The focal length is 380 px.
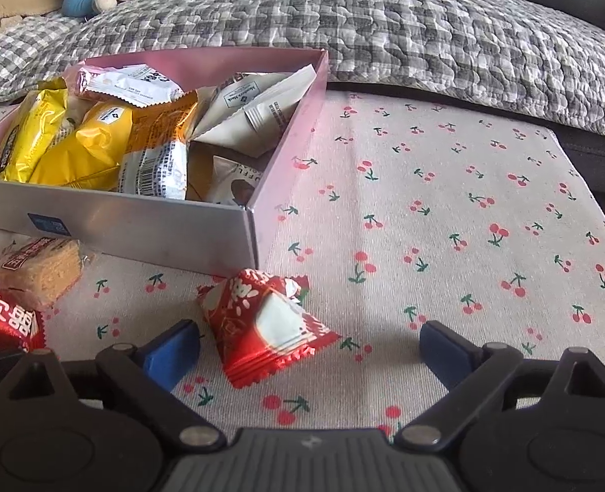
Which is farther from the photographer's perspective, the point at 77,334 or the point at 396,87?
the point at 396,87

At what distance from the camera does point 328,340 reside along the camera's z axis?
0.130 meters

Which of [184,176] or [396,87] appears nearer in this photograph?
[184,176]

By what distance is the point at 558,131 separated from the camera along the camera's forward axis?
0.982ft

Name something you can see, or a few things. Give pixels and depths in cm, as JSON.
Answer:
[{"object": "pink-and-silver box", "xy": [111, 209], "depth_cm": 15.8}]

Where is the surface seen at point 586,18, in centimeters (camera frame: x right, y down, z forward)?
(66.2, -52.8, 56.6)

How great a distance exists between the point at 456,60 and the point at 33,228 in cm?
35.6

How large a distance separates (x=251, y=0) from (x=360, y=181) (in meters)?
0.268

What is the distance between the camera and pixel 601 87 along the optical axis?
0.903 feet

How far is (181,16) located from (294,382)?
374 millimetres

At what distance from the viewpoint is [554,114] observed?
283mm

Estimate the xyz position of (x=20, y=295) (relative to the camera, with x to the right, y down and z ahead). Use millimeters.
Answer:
(-134, 24, 141)

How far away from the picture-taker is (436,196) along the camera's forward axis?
0.219 m

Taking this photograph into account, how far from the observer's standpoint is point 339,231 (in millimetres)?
199

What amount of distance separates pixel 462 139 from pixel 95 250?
26.5 cm

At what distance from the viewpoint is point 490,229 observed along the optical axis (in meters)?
0.201

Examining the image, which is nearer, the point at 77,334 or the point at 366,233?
the point at 77,334

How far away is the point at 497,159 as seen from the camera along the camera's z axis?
0.820 feet
